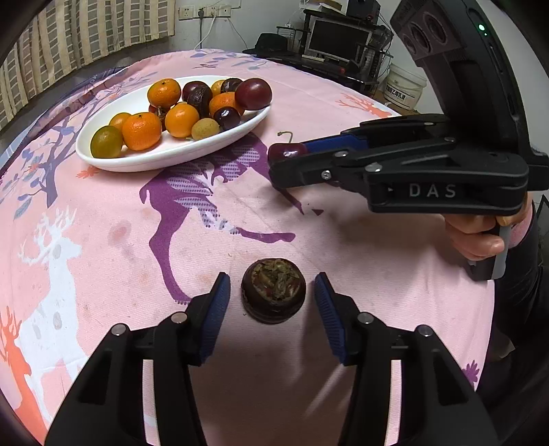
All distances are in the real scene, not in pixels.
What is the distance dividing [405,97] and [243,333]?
1.427 metres

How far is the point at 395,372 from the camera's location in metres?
0.096

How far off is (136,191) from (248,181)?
0.102 metres

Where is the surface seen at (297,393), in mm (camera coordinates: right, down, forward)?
(15, 94, 91)

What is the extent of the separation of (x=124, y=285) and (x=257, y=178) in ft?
0.458

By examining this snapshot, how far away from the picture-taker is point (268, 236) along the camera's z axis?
15.1cm

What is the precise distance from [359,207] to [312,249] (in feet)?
0.215

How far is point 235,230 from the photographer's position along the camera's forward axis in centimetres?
15.1

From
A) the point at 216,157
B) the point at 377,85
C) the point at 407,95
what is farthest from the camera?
the point at 377,85

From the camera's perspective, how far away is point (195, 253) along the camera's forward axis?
13.6cm

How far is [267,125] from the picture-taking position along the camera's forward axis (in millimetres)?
239

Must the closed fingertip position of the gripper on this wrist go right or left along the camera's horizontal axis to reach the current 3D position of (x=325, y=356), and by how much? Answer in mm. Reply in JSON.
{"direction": "right", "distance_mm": 32}

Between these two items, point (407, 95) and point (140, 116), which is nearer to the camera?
point (140, 116)

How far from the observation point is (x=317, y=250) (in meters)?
0.147

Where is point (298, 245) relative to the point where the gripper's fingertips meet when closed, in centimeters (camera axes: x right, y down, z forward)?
(1.9, -2.1, 1.8)

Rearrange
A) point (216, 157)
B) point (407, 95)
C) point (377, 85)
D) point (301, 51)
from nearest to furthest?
point (216, 157) → point (407, 95) → point (377, 85) → point (301, 51)

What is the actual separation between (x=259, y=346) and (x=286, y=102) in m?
0.318

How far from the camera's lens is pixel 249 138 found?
218 mm

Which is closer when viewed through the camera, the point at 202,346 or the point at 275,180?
the point at 202,346

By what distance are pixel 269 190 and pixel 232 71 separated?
1.284 feet

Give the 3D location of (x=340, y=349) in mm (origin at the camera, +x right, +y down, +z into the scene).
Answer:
(26, 47, 67)

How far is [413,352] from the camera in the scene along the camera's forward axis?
5.4cm

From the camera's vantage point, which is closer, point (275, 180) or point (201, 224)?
point (275, 180)

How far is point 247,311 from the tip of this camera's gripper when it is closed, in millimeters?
25

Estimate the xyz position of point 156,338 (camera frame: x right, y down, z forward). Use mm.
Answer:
(-43, 42, 62)

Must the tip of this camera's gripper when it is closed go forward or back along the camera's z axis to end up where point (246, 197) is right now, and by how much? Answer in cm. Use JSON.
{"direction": "forward", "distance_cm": 3.8}

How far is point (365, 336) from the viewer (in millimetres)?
66
